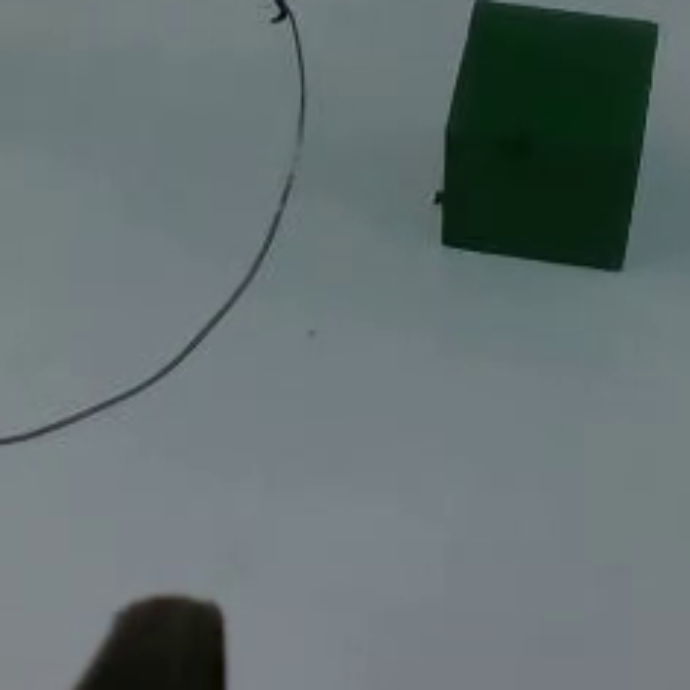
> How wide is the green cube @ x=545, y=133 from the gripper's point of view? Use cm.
4.8 centimeters
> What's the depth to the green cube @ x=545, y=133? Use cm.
44.5 centimeters
